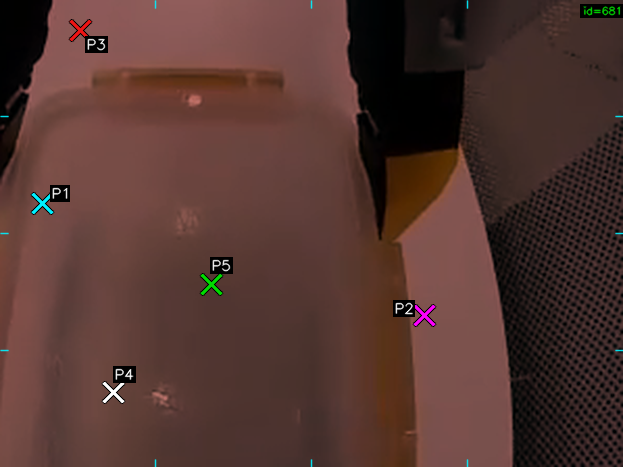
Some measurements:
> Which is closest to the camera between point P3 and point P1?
Should be point P1.
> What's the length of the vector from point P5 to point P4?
I'd say 4.7 centimetres.
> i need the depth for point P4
Its depth is about 11.8 centimetres.
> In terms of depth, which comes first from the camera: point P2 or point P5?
The closer one is point P5.
